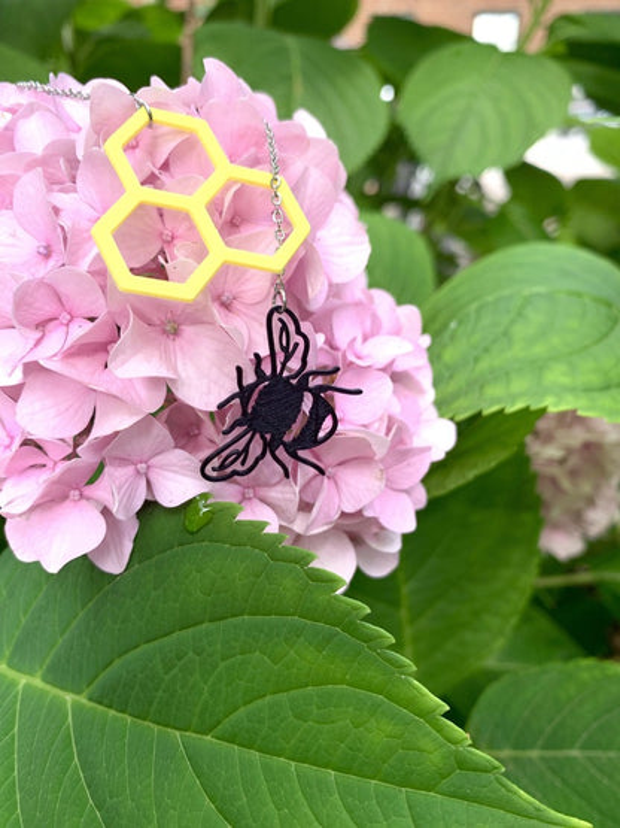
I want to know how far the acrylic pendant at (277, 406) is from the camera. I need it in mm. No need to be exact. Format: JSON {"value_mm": 281}
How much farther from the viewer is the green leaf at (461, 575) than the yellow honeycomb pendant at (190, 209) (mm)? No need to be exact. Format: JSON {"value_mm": 142}
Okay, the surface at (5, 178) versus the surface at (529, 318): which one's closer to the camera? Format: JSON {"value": "surface at (5, 178)"}
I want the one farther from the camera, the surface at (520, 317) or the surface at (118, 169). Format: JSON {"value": "surface at (520, 317)"}
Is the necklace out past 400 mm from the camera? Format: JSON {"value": false}
